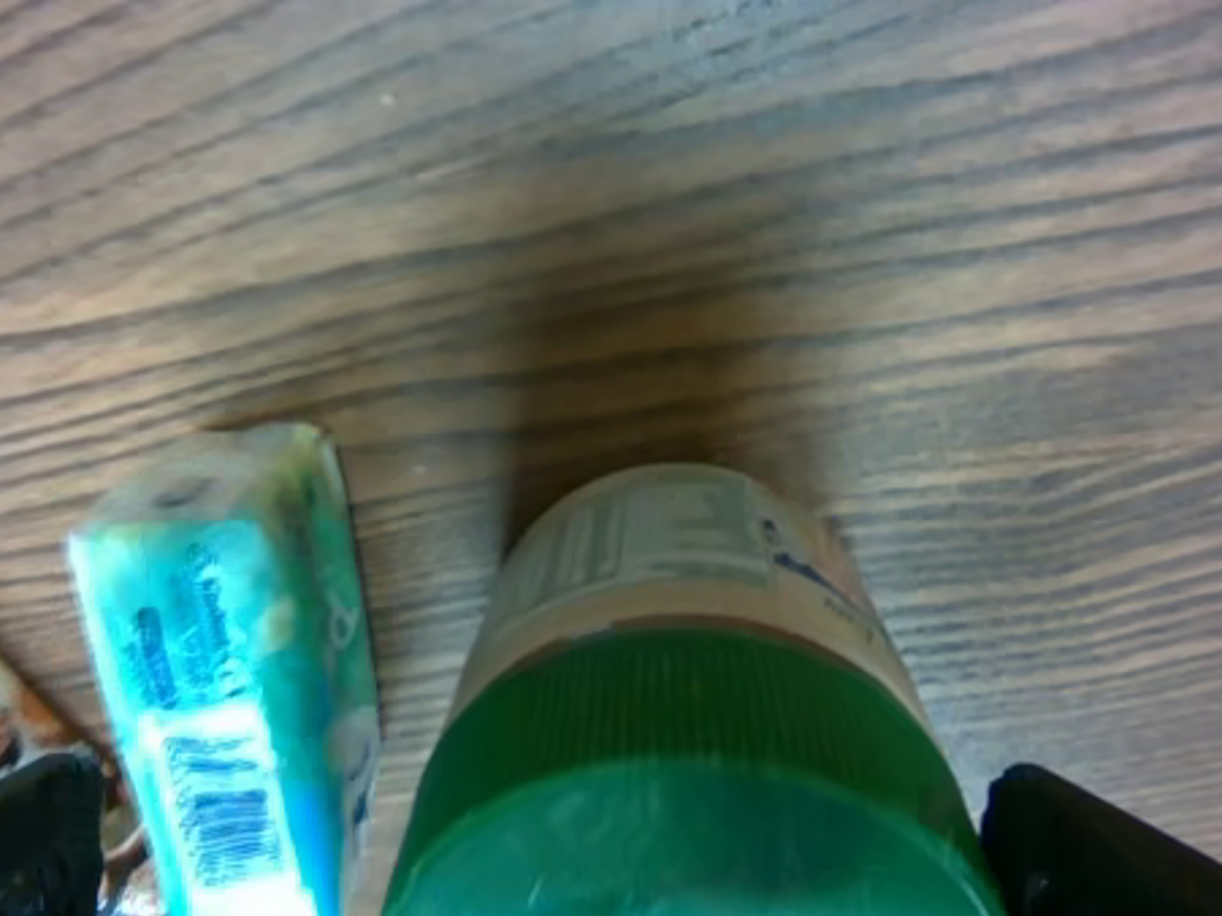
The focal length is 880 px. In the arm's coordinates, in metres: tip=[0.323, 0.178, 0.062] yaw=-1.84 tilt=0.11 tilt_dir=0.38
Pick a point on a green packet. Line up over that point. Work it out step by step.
Green packet: at (212, 546)
Going straight down, the gripper lands at: (589, 544)
Error right in the picture ≈ -0.048 m
Error up in the picture ≈ 0.019 m
Picture right, in the arm's axes = (cos(yaw), sin(yaw)) = (cos(-1.84), sin(-1.84)) = (-0.266, -0.964)
Picture up, in the arm's axes = (-sin(yaw), cos(yaw)) = (0.964, -0.266)
Move = error right · picture right + error up · picture up = -0.048 · (-0.266, -0.964) + 0.019 · (0.964, -0.266) = (0.031, 0.041) m
Goal = tip + move = (0.323, 0.178) + (0.031, 0.041) = (0.354, 0.219) m
Distance to move = √(0.031² + 0.041²) = 0.051 m
Lined up to begin with (within 0.02 m)? 0.051 ≥ 0.02, so no
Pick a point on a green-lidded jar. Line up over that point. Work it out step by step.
Green-lidded jar: at (689, 817)
Going straight down, the gripper lands at: (589, 544)
Error right in the picture ≈ 0.012 m
Error up in the picture ≈ 0.014 m, ignoring height (the point only appears below the landing spot because of the viewpoint)
Picture right, in the arm's axes = (cos(yaw), sin(yaw)) = (cos(-1.84), sin(-1.84)) = (-0.266, -0.964)
Picture up, in the arm's axes = (-sin(yaw), cos(yaw)) = (0.964, -0.266)
Move = error right · picture right + error up · picture up = 0.012 · (-0.266, -0.964) + 0.014 · (0.964, -0.266) = (0.010, -0.015) m
Goal = tip + move = (0.323, 0.178) + (0.010, -0.015) = (0.333, 0.163) m
Distance to move = √(0.010² + (-0.015)²) = 0.018 m
Lined up to begin with (within 0.02 m)? 0.018 < 0.02, so yes
